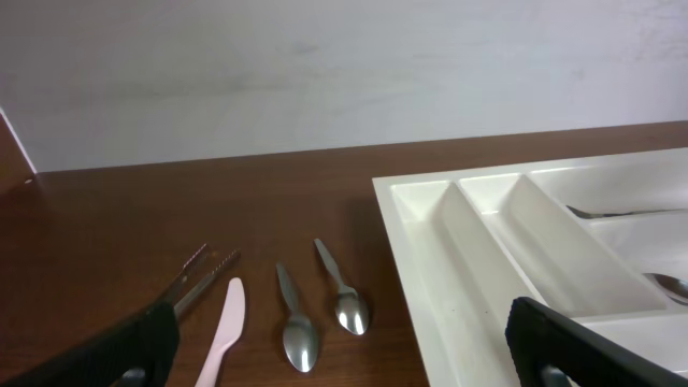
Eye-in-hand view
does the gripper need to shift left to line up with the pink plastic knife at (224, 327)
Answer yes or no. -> Yes.
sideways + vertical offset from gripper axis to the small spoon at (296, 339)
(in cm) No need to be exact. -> It's 4 cm left and 16 cm down in the gripper's frame.
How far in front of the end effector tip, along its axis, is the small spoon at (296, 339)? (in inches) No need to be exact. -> The small spoon at (296, 339) is 5 in ahead.
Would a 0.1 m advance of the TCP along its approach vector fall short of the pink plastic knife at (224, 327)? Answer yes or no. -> Yes.
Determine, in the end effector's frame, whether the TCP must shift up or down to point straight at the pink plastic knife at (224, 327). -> It's down.
